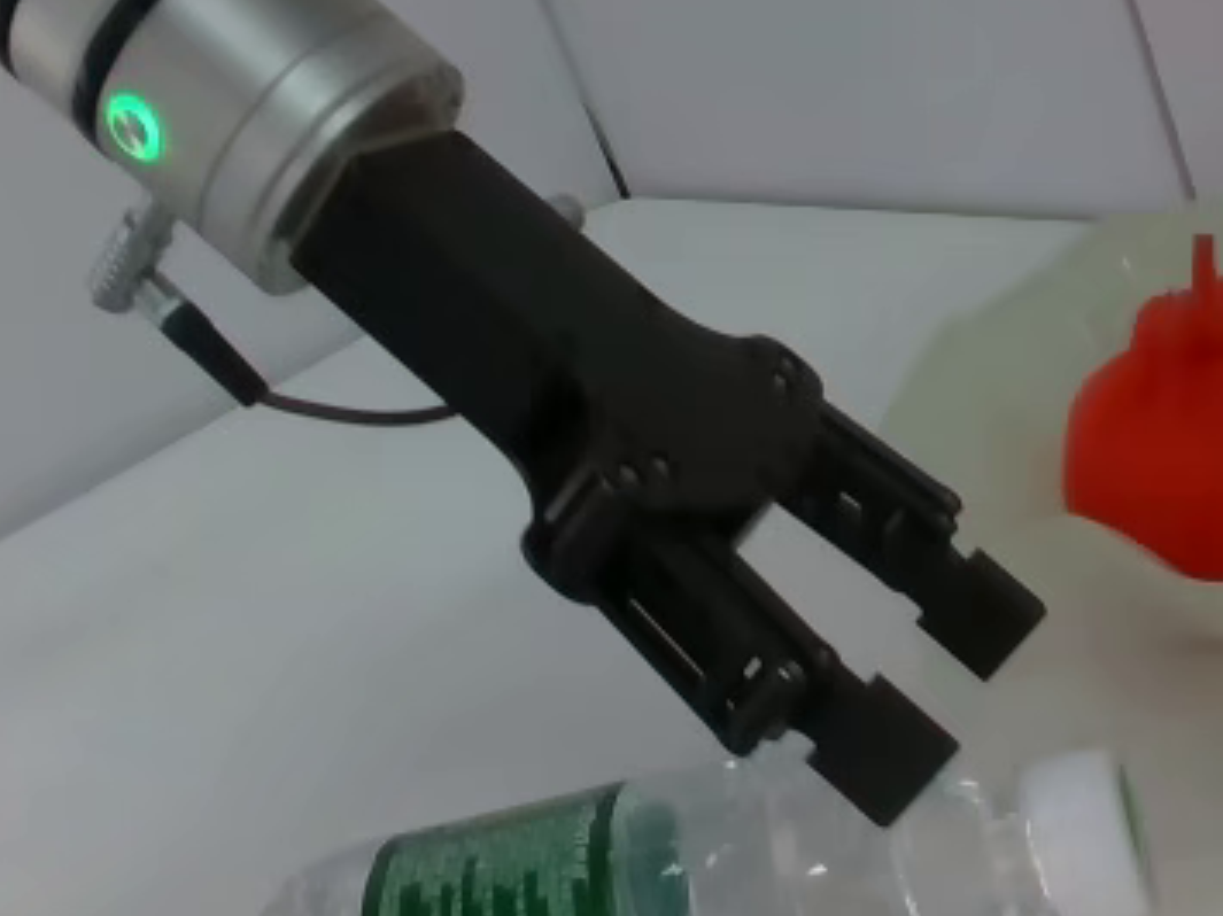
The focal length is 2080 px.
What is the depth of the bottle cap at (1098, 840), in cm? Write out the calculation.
Physical span ≈ 1.9 cm
Opposite edges: (1036, 853), (1137, 833)
Apparent span = sqrt((1137 - 1036)^2 + (853 - 833)^2) = 103 px
Distance = focal length * physical span / apparent span = 2080 * 1.9 / 103 = 38.4 cm
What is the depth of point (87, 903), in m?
0.59
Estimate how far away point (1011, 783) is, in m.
0.40
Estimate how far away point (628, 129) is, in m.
1.07
